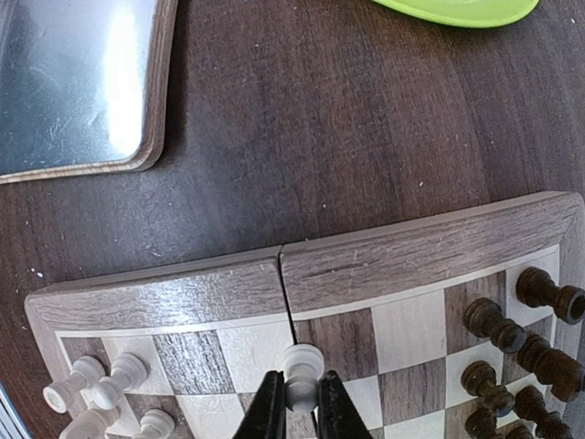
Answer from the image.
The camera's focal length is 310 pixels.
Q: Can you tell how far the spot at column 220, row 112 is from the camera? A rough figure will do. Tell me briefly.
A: The spot at column 220, row 112 sits 13 centimeters from the camera.
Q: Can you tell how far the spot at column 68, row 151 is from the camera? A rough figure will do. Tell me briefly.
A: The spot at column 68, row 151 sits 12 centimeters from the camera.
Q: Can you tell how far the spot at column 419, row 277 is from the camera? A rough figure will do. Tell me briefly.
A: The spot at column 419, row 277 sits 11 centimeters from the camera.
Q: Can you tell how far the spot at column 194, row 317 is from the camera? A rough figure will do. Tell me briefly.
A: The spot at column 194, row 317 sits 11 centimeters from the camera.
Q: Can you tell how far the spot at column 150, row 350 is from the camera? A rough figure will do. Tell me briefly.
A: The spot at column 150, row 350 sits 11 centimeters from the camera.
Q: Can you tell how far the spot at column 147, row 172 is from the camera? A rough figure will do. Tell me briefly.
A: The spot at column 147, row 172 sits 13 centimeters from the camera.
